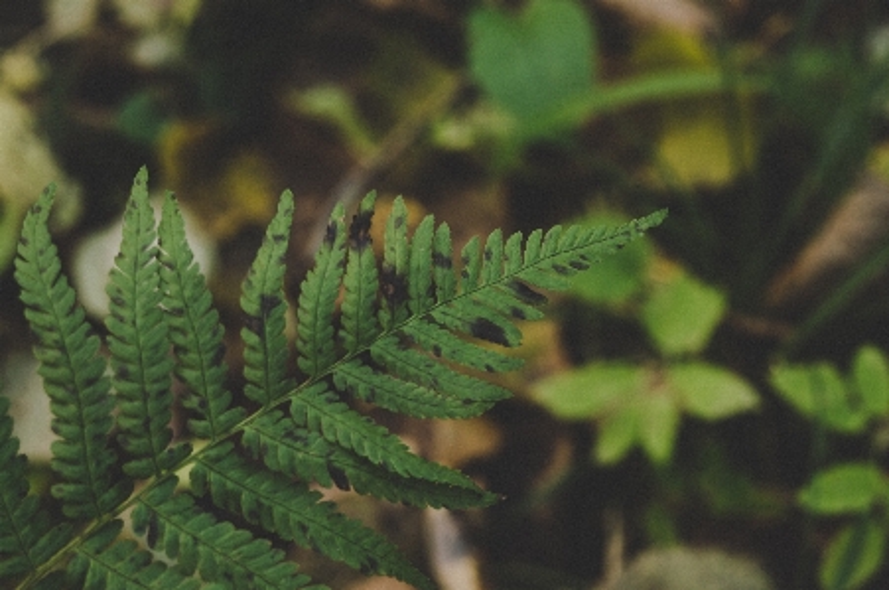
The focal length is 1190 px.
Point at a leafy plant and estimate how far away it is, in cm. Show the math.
Position in the image: (657, 375)
Edge pixels: (617, 460), (677, 269)
Span in pixels = √((677 − 617)² + (460 − 269)²) = 200 px
Actual span ≈ 7.2 cm
Depth = focal length × actual span / span in pixels = 1190 × 7.2 / 200 = 42.8 cm
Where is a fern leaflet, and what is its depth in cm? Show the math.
Position in the image: (68, 373)
Edge pixels: (32, 208), (95, 516)
Span in pixels = √((95 − 32)² + (516 − 208)²) = 314 px
Actual span ≈ 7.3 cm
Depth = focal length × actual span / span in pixels = 1190 × 7.3 / 314 = 27.7 cm
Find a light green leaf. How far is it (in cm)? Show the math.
Position in the image: (588, 389)
Edge pixels: (535, 399), (643, 377)
Span in pixels = √((643 − 535)² + (399 − 377)²) = 110 px
Actual span ≈ 4.0 cm
Depth = focal length × actual span / span in pixels = 1190 × 4.0 / 110 = 43.3 cm
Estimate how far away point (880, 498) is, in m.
0.40
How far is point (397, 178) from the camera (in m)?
0.52
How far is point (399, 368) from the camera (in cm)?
28.3
